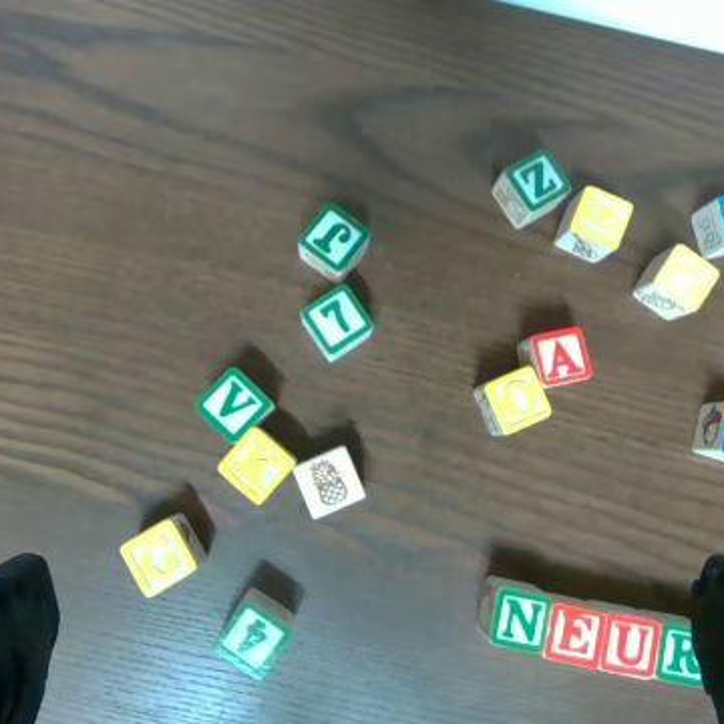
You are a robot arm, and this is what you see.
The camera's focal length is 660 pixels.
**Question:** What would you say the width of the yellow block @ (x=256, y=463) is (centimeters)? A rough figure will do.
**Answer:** 3 cm

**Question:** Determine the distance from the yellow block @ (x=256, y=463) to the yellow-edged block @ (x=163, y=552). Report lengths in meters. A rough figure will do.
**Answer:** 0.06 m

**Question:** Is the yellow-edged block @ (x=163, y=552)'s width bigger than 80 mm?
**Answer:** no

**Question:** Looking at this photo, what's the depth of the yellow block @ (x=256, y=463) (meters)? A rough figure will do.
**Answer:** 0.34 m

